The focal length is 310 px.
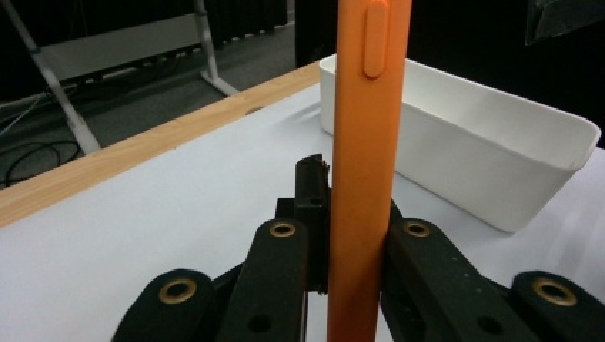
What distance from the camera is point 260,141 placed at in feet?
1.352

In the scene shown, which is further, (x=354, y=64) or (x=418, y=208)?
(x=418, y=208)

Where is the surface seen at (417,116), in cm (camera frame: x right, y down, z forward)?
(11.4, -5.4, 30.2)

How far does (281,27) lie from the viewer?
102.53 inches

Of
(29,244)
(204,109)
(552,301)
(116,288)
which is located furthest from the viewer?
(204,109)

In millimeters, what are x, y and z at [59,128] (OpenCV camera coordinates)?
(-1198, -208, 1516)

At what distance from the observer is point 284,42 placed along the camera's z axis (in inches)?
93.40

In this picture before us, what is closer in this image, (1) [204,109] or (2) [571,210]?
(2) [571,210]

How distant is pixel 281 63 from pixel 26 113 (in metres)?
1.447

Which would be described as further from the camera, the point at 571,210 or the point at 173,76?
the point at 173,76

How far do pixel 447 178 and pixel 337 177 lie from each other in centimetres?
28.2

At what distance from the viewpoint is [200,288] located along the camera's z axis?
5.8 cm

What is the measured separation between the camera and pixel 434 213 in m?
0.324

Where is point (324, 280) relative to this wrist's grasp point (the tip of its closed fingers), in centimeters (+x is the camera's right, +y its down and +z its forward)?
(-0.4, 2.4, -2.7)

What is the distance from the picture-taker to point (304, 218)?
0.085 metres

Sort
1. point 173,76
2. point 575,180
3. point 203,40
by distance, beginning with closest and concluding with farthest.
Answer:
point 575,180
point 203,40
point 173,76

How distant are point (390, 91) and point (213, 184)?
12.32 inches

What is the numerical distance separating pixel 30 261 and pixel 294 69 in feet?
6.264

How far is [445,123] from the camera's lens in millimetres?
283

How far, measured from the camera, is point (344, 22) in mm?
63

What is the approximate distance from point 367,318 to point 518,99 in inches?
12.95

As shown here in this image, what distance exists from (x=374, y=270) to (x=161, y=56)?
2.316 metres

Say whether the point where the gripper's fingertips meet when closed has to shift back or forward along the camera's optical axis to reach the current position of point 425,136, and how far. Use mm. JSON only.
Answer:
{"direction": "forward", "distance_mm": 195}

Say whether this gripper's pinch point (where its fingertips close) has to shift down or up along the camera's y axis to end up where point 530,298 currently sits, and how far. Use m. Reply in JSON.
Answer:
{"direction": "down", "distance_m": 0.016}

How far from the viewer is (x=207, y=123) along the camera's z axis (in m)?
0.480

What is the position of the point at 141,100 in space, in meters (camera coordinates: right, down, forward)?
(-0.893, -0.395, 1.724)

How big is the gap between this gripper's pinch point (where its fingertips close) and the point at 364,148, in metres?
0.045
